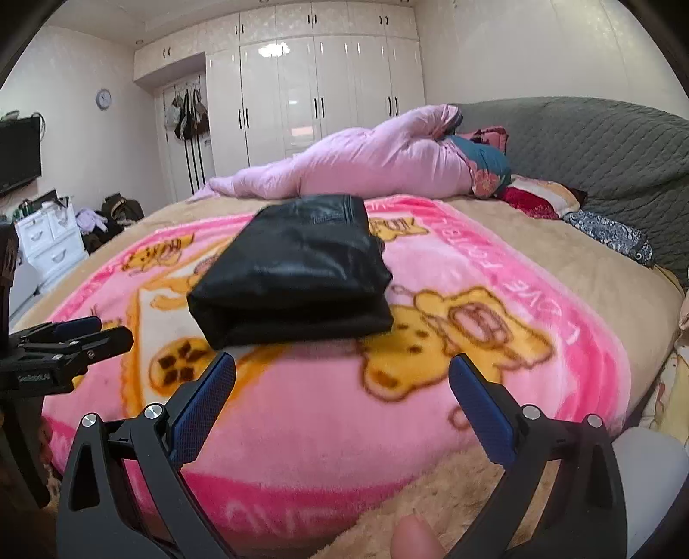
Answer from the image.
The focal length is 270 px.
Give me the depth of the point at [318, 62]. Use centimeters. The point at [318, 62] sits about 204.8 centimeters away.
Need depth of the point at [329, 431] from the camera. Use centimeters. Maybe 17.8 centimeters.
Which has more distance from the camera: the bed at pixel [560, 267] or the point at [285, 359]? It would be the bed at pixel [560, 267].
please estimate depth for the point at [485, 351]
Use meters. It's about 0.227 meters away.
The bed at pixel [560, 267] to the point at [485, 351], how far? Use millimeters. That's roughly 359 millimeters.
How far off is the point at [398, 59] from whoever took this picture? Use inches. Somewhere near 82.8 inches.
